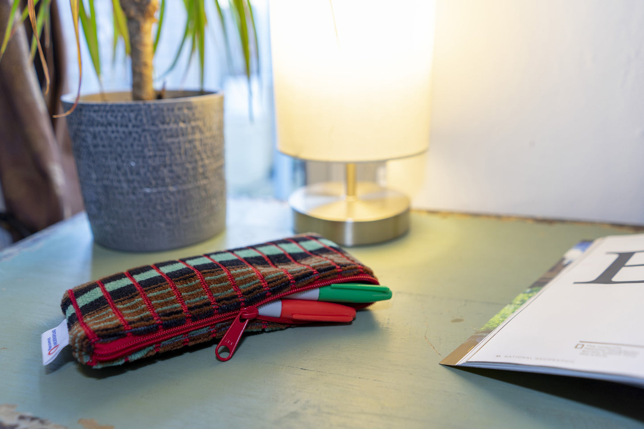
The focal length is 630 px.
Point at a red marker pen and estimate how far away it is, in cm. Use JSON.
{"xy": [308, 311], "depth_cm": 42.5}
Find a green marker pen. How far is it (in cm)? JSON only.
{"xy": [345, 293], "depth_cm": 43.5}
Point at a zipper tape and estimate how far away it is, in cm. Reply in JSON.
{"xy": [235, 315], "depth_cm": 40.8}
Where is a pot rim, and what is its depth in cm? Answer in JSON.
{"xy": [129, 93], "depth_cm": 60.4}
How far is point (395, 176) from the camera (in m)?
0.678
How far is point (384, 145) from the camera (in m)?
0.520
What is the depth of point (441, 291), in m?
0.481
